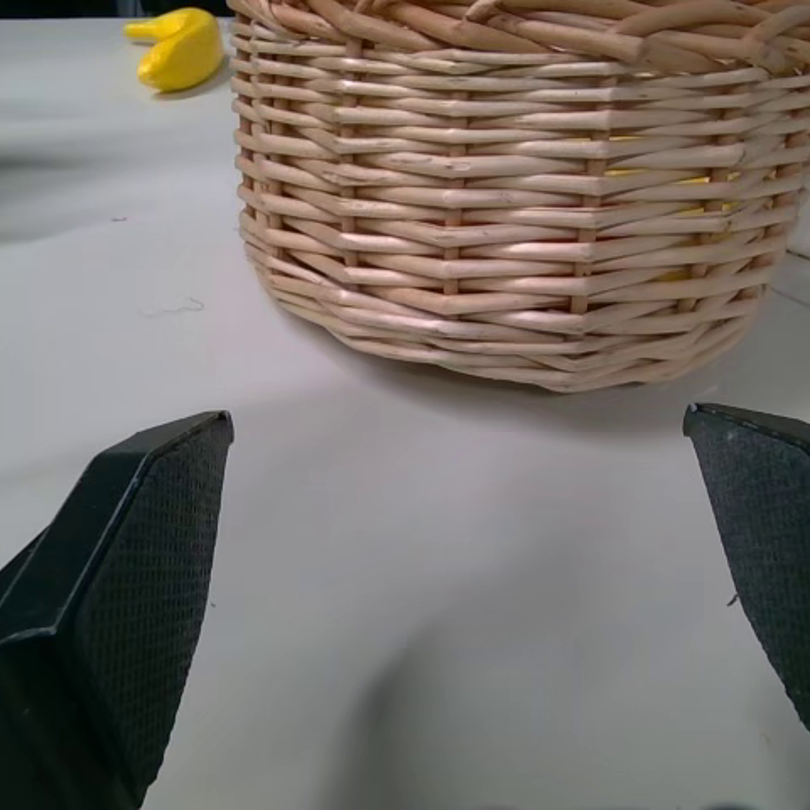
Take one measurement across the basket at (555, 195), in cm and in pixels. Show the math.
Real size ≈ 15.9 cm
Edge pixels: (242, 195), (800, 195)
Apparent size = 800 - 242 = 558 px
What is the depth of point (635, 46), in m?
0.14
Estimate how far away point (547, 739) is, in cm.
11.9
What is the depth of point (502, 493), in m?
0.17
